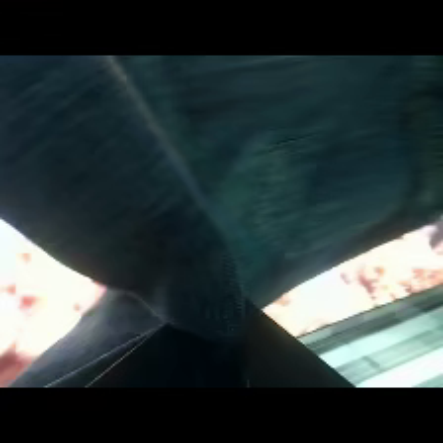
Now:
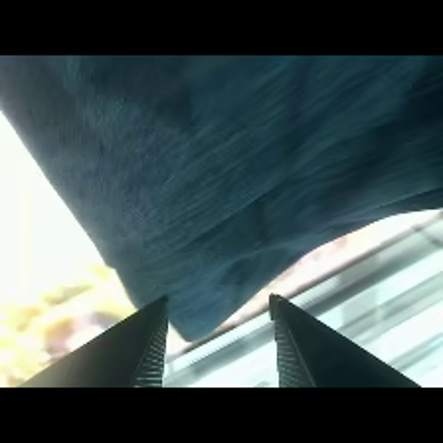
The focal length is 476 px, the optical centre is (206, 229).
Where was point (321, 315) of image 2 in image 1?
[323, 354]
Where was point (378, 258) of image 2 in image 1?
[366, 317]
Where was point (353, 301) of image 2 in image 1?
[346, 349]
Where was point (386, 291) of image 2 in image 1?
[371, 347]
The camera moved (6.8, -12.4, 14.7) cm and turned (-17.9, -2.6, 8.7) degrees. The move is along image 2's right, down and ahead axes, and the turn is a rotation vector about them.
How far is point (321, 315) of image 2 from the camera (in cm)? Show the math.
Same point in image 1: (323, 354)
Lens distortion: small
With the camera's turn undone = (323, 354) rotated by (17.9, 2.6, -8.7) degrees = (349, 183)
Parallax in y = 183 - 315 = -132 px
Pixels from centre = 183 - 229 = -46 px
Depth = (focal length * move down - pixels from centre * move ahead) / parallax = (476 * (-12.4) - (-46) * 14.7) / (-132) = (-5902.4 - (-676.2)) / (-132) = -5226.2 / (-132) = 39.6 cm
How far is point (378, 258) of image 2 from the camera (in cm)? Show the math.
Same point in image 1: (366, 317)
Lens distortion: small
With the camera's turn undone = (366, 317) rotated by (17.9, 2.6, -8.7) degrees = (391, 140)
Parallax in y = 140 - 258 = -118 px
Pixels from centre = 140 - 229 = -89 px
Depth = (focal length * move down - pixels from centre * move ahead) / parallax = (476 * (-12.4) - (-89) * 14.7) / (-118) = (-5902.4 - (-1308.3)) / (-118) = -4594.1 / (-118) = 38.9 cm
